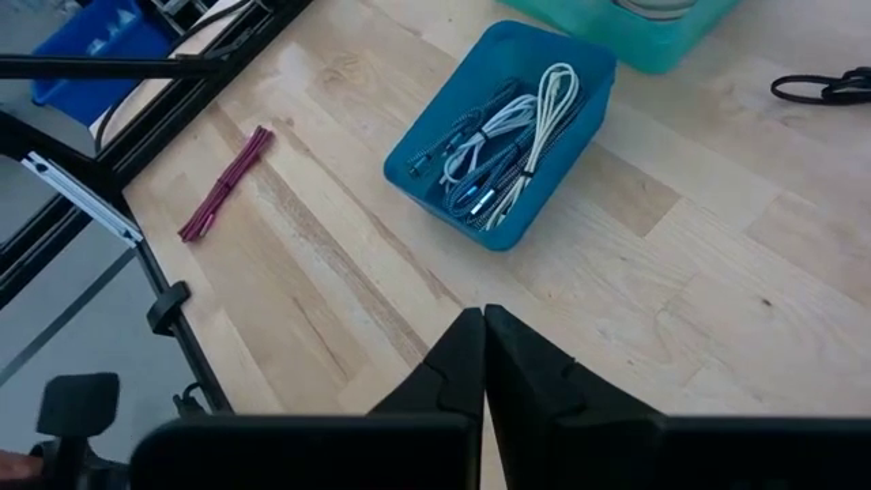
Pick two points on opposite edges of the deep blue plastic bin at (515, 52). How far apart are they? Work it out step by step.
Physical size ~ 13.4 cm
Edges: (448, 80), (569, 167)
Size in pixels = sqrt((569 - 448)**2 + (167 - 80)**2) = 149 px
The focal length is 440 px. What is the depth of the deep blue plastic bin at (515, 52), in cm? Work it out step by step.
Distance = focal length * physical size / size in pixels = 440 * 13.4 / 149 = 39.6 cm
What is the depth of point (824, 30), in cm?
36.7
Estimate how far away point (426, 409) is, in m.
0.059
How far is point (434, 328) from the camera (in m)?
0.391
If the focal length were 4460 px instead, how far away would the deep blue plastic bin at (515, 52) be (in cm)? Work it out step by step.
Distance = focal length * physical size / size in pixels = 4460 * 13.4 / 149 = 401.1 cm
